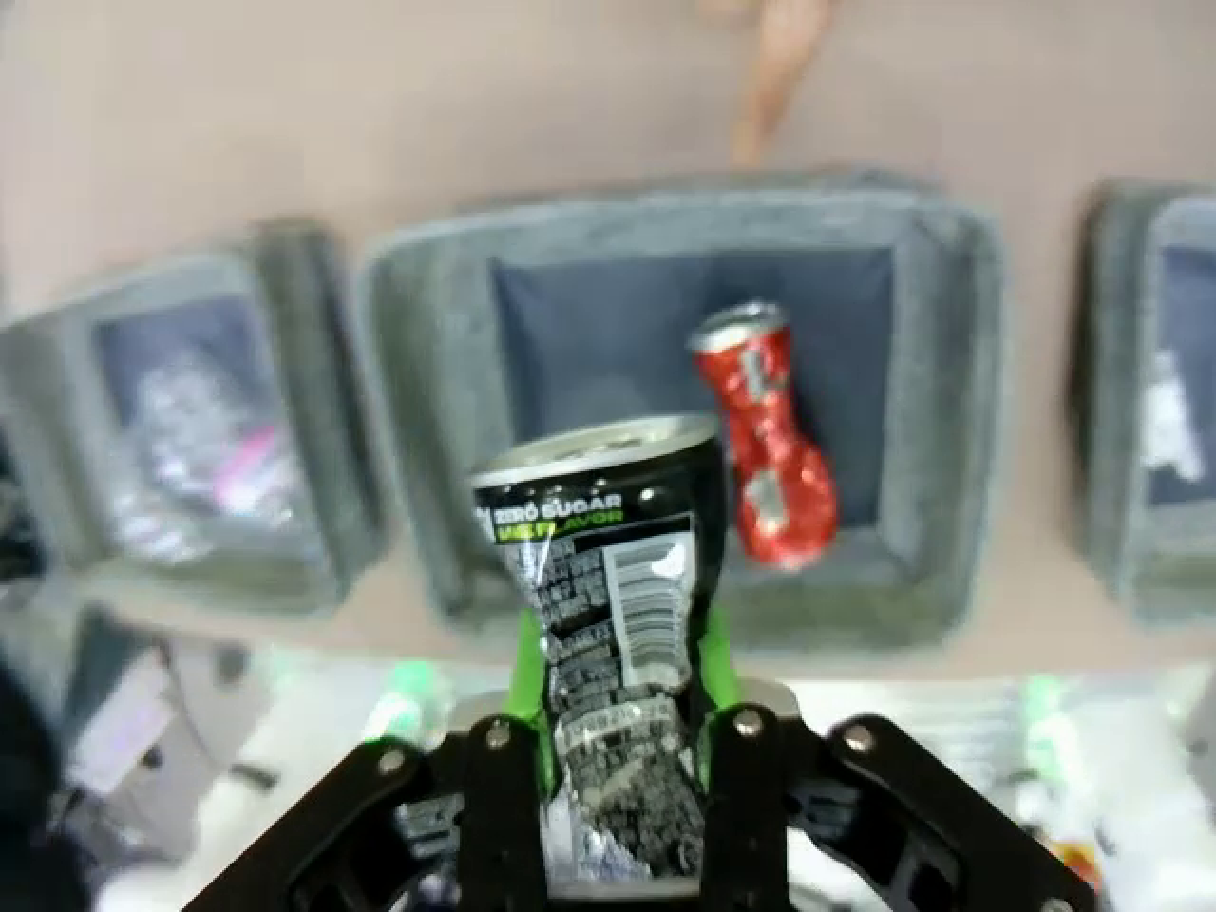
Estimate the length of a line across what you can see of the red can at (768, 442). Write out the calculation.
Physical size ≈ 13.3 cm
Opposite edges: (733, 308), (801, 565)
Apparent size = √((801 − 733)² + (565 − 308)²) = 266 px
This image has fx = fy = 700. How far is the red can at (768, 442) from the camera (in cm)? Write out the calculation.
Depth = focal length × physical size / apparent size = 700 × 13.3 / 266 = 35.0 cm
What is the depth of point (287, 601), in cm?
40.4
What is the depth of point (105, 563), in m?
0.459
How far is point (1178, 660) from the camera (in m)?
0.367
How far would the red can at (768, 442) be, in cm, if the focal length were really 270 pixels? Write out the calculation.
Depth = focal length × physical size / apparent size = 270 × 13.3 / 266 = 13.5 cm
